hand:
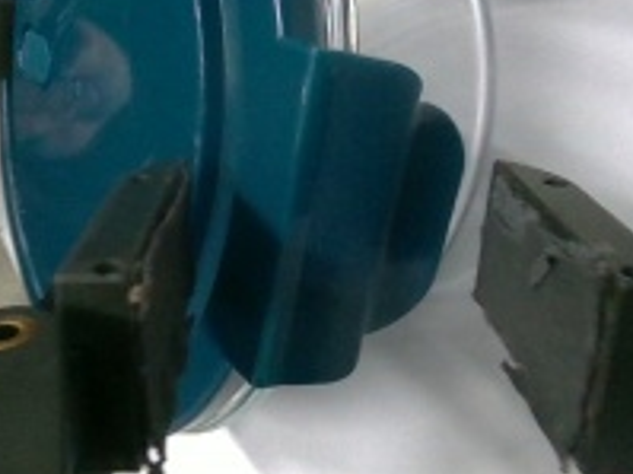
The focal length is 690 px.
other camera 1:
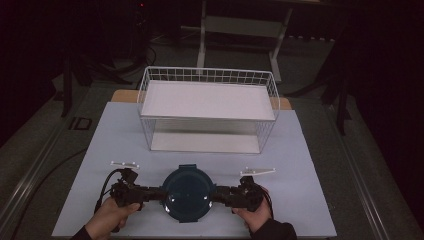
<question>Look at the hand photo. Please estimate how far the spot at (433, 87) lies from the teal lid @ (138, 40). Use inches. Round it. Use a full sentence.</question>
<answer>The actual distance between the spot at (433, 87) and the teal lid @ (138, 40) is close to 4 inches.</answer>
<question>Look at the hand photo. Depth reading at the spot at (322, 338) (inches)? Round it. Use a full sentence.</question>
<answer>Seen from the camera, the spot at (322, 338) lies at a depth of 4 inches.</answer>
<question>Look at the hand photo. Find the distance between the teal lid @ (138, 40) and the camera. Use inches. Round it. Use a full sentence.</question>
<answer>In camera coordinates, the teal lid @ (138, 40) has a depth of 5 inches.</answer>
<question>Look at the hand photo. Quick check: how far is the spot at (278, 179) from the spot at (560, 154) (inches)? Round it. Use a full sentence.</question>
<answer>As the crow flies, the spot at (278, 179) to the spot at (560, 154) is 4 inches.</answer>
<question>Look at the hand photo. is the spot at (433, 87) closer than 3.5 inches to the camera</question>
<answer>nope</answer>
